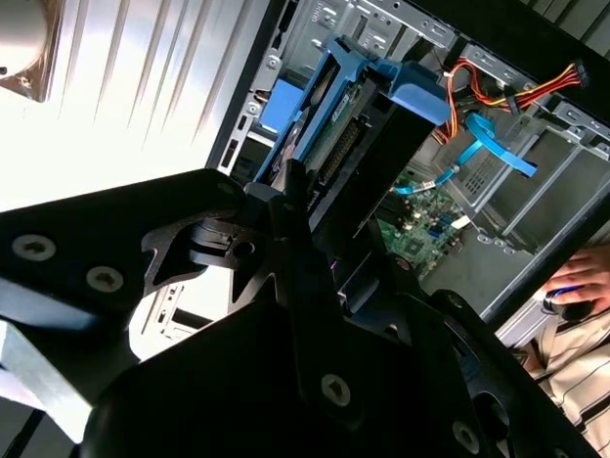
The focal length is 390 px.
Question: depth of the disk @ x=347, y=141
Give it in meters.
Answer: Close to 0.135 m.

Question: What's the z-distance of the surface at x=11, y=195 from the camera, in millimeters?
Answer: 526 mm from the camera.

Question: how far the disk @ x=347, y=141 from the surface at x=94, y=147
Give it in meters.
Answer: Somewhere around 0.464 m.

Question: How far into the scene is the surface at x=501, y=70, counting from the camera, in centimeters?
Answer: Its depth is about 29.7 cm.

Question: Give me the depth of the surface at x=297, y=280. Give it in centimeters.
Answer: About 8.8 cm from the camera.

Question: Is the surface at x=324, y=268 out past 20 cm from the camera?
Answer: nope

